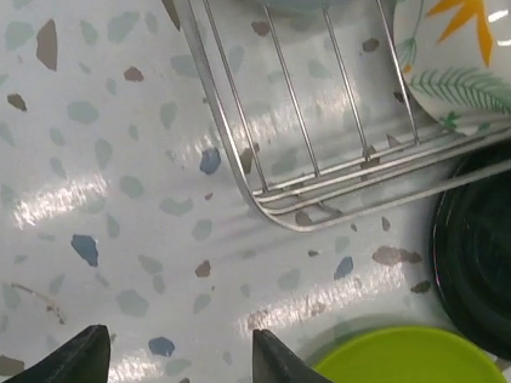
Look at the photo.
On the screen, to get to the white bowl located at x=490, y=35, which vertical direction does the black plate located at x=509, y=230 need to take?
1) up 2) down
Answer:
1
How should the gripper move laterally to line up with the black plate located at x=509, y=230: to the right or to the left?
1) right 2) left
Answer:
1
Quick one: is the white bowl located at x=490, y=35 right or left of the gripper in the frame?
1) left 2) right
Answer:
2
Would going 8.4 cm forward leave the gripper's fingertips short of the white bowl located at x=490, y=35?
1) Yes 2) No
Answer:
1
